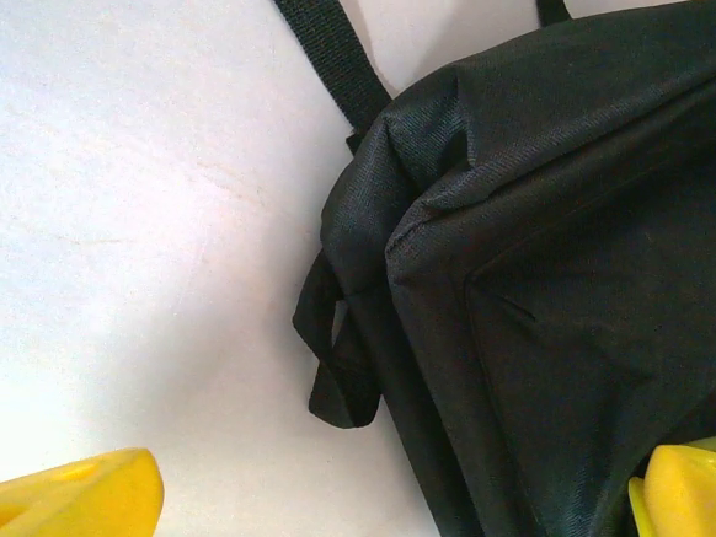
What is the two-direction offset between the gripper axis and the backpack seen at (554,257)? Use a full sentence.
To point right at the backpack, I need to shift 0.059 m right and 0.001 m up.
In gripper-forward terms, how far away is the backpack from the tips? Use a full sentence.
In the pointing direction, the distance still to close between the jaws and the backpack is 0.105 m.
